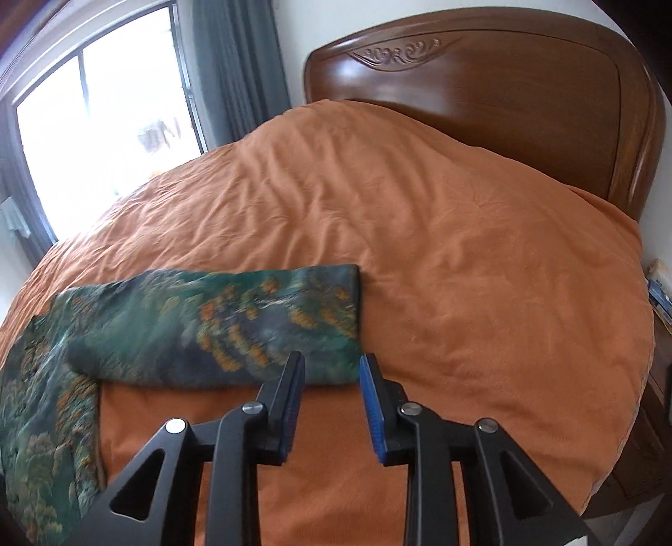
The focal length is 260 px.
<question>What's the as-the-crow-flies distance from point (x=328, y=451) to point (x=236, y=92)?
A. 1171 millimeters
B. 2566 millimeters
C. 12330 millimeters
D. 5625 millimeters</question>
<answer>B.</answer>
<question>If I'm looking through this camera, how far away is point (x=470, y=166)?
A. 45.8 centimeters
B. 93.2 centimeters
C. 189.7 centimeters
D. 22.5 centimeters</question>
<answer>A.</answer>
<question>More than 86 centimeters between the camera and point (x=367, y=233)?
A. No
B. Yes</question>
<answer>A.</answer>
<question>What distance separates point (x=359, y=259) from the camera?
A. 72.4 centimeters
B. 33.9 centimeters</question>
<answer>B.</answer>
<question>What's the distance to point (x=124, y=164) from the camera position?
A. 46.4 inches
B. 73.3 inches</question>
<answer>B.</answer>
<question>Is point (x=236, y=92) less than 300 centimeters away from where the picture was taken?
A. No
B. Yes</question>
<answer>B.</answer>
